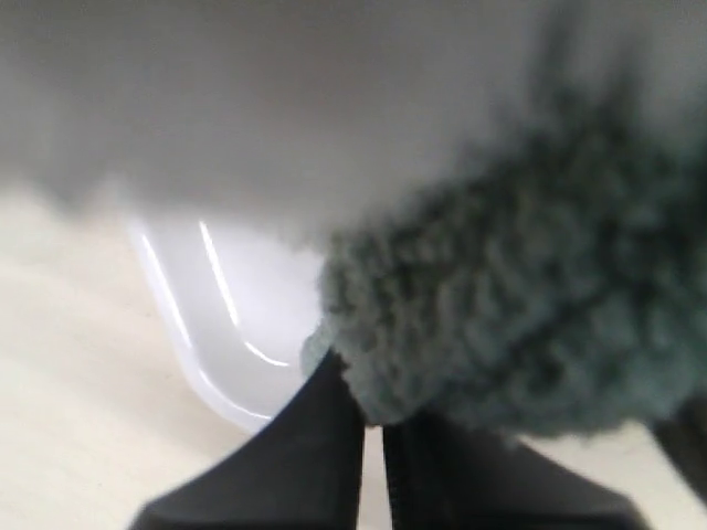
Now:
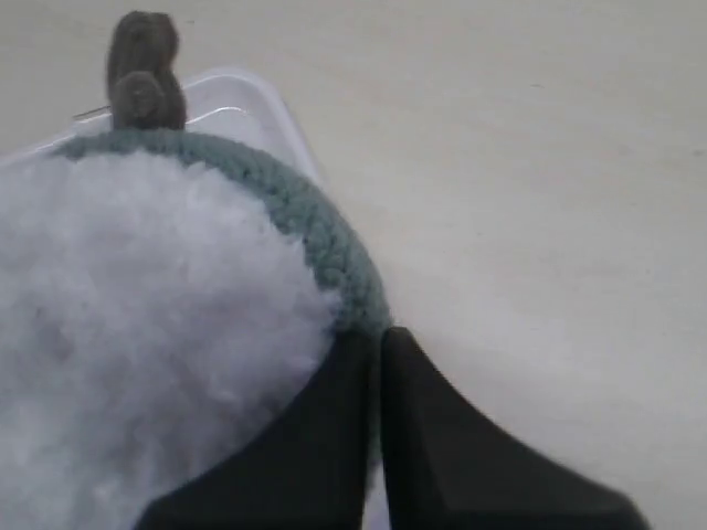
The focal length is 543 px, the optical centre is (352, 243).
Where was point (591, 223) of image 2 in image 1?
out of view
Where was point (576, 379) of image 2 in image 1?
out of view
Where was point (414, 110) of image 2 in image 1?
out of view
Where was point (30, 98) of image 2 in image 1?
out of view
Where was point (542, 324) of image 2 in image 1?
out of view
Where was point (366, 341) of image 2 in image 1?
on the gripper
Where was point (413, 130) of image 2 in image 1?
out of view
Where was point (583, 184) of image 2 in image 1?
out of view
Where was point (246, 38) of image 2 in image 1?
out of view
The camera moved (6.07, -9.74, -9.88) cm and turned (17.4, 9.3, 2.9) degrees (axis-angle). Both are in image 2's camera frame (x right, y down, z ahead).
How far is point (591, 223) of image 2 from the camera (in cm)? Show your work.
Same point in image 1: out of view, so can't triangulate
Depth by eye ~ 27.7 cm
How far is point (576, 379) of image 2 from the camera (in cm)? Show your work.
Same point in image 1: out of view, so can't triangulate
Depth by eye ~ 26.0 cm
